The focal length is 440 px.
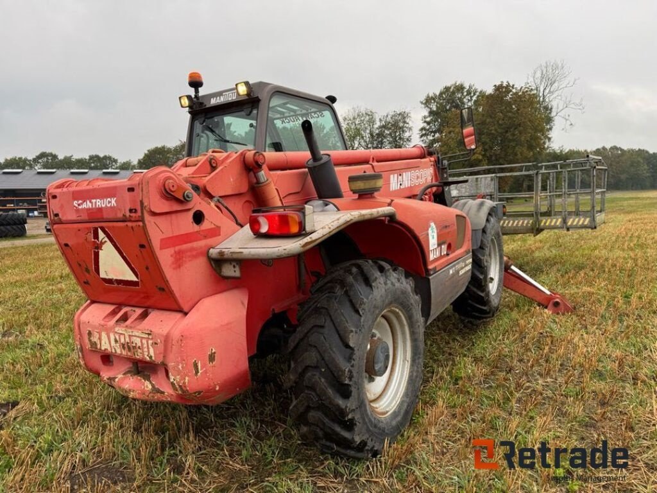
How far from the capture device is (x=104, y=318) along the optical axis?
210 centimetres

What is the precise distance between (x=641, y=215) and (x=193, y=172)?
17670mm

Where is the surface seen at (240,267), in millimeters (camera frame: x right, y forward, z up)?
(-414, 2084, -99)

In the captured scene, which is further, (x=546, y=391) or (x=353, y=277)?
(x=546, y=391)

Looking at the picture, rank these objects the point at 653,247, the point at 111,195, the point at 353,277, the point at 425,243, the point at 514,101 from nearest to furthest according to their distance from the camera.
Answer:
the point at 111,195, the point at 353,277, the point at 425,243, the point at 653,247, the point at 514,101

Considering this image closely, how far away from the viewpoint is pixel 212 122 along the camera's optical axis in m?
3.60

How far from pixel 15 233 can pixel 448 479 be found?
22.8 metres

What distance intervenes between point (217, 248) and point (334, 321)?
0.63 m

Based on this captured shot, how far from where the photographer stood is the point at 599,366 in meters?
3.02

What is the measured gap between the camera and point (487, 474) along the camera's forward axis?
205 centimetres

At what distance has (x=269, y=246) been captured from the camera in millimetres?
1825

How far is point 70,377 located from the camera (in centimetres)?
324

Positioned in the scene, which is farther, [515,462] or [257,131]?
[257,131]

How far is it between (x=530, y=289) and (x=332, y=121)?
2.50 metres

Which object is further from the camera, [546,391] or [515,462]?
[546,391]

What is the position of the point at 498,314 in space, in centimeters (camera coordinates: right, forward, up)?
(167, 432, -66)

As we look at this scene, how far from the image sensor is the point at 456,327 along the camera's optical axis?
404 cm

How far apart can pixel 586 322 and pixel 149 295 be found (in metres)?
3.65

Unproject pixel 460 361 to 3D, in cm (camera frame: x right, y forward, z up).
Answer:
(97, 325, -85)

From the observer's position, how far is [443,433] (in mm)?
2385

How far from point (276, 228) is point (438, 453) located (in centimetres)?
141

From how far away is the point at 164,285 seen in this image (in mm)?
1872

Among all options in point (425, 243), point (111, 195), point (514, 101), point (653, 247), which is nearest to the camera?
point (111, 195)
